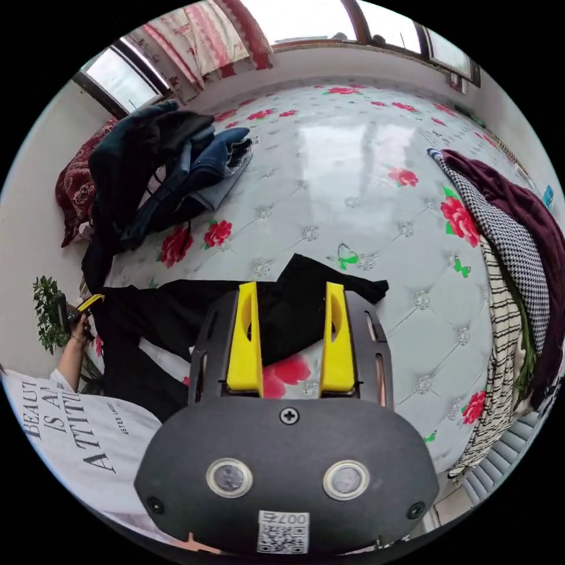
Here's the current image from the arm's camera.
- depth from camera for the spot at pixel (283, 172)
Measure in inches. Round it.
- Approximately 16 inches.
- depth from camera for the spot at pixel (315, 195)
Measure in inches. Round it.
- Approximately 14 inches.
- depth from camera for the spot at pixel (424, 222)
Measure in inches. Round it.
- Approximately 10 inches.
- depth from camera for the spot at pixel (375, 217)
Measure in inches. Round it.
- Approximately 12 inches.
- depth from camera for the spot at pixel (408, 374)
Measure in inches. Round it.
- Approximately 8 inches.
- depth from camera for the spot at pixel (328, 266)
Measure in inches. Round it.
- Approximately 11 inches.
- What distance is the spot at pixel (301, 204) from the camera at? Measure in inches. Round it.
- The depth is 14 inches.
- Kindly provide the distance between the spot at pixel (375, 217) and the spot at pixel (283, 172). Measure in inches. Round it.
- roughly 11 inches
